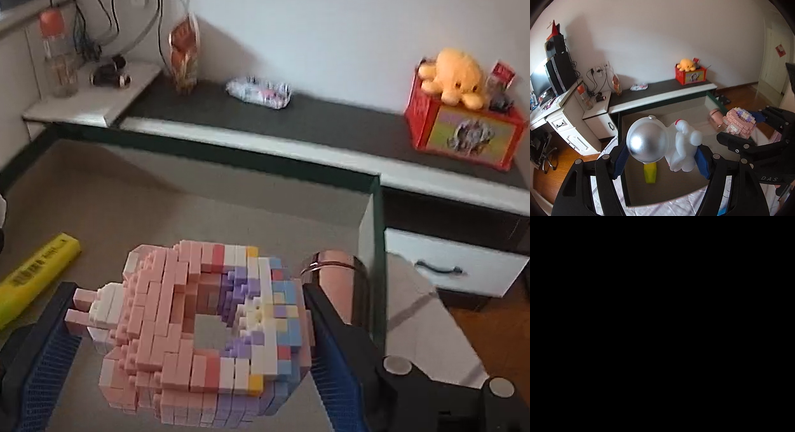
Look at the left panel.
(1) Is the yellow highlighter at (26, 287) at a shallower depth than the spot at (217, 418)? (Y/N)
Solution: N
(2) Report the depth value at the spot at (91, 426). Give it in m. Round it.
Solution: 0.18 meters
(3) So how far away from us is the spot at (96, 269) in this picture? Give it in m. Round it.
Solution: 0.26 meters
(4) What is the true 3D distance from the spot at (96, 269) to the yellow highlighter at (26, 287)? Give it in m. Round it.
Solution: 0.05 meters
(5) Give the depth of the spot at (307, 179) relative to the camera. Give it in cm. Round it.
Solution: 30 centimeters
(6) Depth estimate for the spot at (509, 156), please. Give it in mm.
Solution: 977 millimeters
